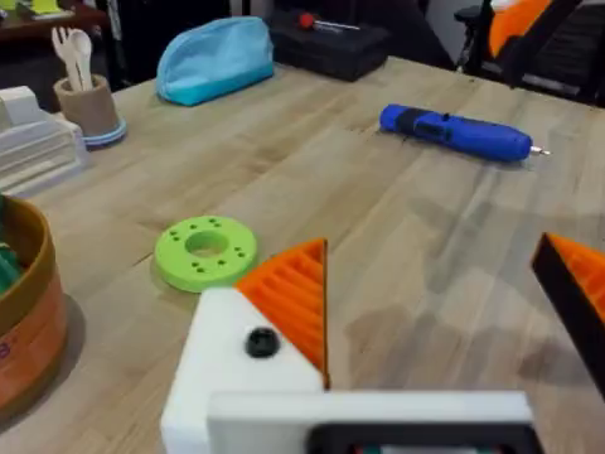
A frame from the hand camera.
Please report the distance between the lens and the surface at (59,241). 43.1 cm
The surface at (219,428) — depth? 12.9 cm
I'm wondering how far the surface at (37,140) is from the surface at (111,46). 246.5 cm
Report the depth difference of the surface at (197,48) with respect to the surface at (451,349). 31.8 cm
